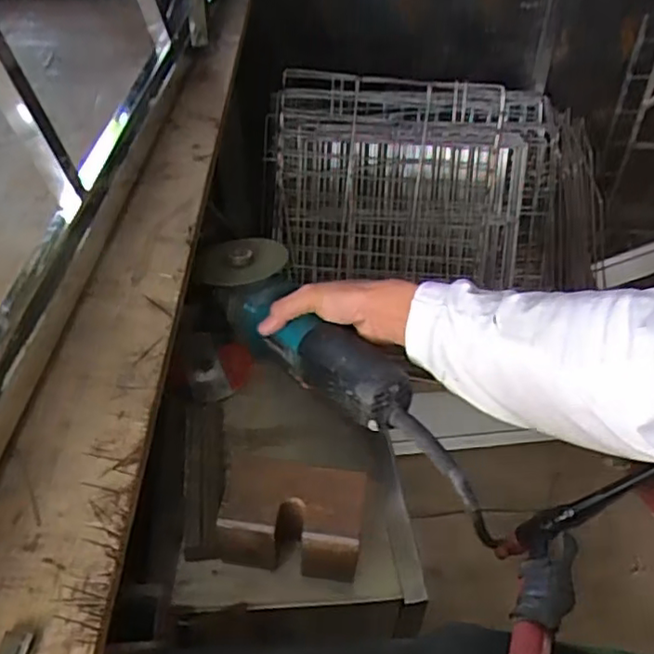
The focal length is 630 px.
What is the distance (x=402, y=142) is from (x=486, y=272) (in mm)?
369

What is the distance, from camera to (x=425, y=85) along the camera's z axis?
1.35 meters

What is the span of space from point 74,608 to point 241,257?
37.7 centimetres

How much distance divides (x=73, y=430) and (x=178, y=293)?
15.6 cm

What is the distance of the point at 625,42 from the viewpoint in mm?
1600

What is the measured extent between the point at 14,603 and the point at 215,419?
0.26m

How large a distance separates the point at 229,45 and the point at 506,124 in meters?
0.81

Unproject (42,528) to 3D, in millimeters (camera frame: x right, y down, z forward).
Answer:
(-185, 130, 410)

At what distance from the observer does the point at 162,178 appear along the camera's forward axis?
69.8 centimetres

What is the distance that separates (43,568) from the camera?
0.39 metres

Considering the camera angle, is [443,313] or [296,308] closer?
[443,313]

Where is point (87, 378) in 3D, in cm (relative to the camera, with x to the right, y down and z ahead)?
(-18.8, 4.0, 49.7)

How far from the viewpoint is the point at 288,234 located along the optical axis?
4.501 ft

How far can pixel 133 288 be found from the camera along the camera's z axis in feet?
1.89

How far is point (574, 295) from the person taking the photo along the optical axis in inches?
17.52

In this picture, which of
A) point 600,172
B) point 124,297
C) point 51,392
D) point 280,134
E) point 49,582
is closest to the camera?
point 49,582

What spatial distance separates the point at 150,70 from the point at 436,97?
0.78m

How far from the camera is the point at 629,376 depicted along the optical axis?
0.41m

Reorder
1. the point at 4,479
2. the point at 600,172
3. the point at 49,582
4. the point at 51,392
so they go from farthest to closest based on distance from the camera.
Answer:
the point at 600,172 → the point at 51,392 → the point at 4,479 → the point at 49,582

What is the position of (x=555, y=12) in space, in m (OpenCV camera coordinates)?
(0.555, -0.765, 1.541)

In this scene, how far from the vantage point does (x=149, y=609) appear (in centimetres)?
41.7

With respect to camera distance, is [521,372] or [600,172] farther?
[600,172]

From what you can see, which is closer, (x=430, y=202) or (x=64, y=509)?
(x=64, y=509)
